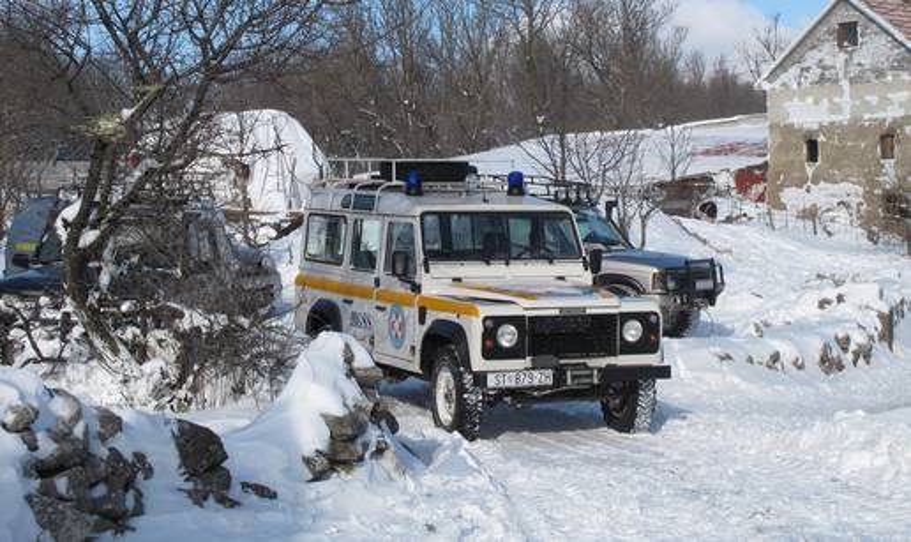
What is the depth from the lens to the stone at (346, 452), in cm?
859.4
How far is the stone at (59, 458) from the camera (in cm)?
674.2
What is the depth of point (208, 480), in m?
7.66
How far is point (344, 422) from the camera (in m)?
8.62
